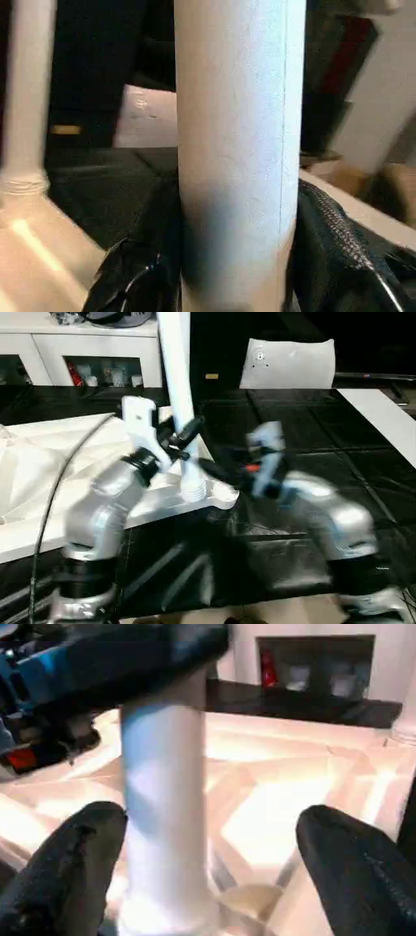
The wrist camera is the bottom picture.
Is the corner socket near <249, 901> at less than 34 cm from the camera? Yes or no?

Yes

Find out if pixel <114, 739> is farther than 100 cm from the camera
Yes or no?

No

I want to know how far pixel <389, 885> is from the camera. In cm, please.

Approximately 6.4 cm

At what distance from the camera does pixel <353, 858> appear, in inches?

Approximately 2.9 in

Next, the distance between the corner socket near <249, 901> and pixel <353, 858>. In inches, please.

Approximately 6.3 in

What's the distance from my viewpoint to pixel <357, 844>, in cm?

Approximately 7.4 cm

